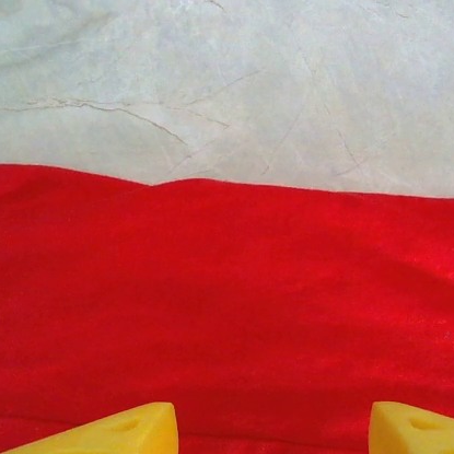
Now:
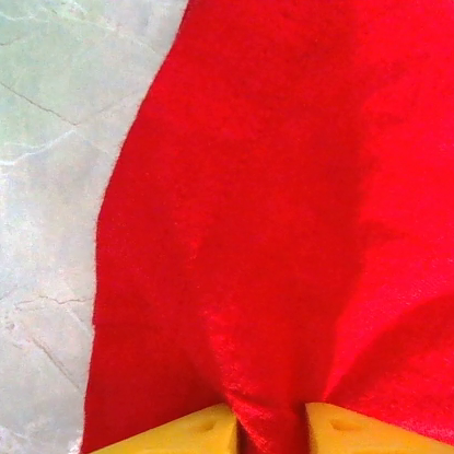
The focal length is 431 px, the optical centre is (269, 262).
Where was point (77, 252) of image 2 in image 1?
out of view
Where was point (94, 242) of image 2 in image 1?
out of view
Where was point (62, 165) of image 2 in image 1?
out of view
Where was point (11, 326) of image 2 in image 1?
out of view
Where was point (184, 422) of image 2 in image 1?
on the gripper
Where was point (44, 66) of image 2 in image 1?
out of view
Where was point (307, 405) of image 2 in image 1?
on the gripper
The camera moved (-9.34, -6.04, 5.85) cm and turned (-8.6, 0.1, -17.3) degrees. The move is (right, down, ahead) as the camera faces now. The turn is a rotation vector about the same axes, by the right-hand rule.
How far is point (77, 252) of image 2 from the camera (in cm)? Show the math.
Same point in image 1: out of view, so can't triangulate
Depth ≈ 9.0 cm
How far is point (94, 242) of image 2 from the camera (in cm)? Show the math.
Same point in image 1: out of view, so can't triangulate
Depth ≈ 8.9 cm
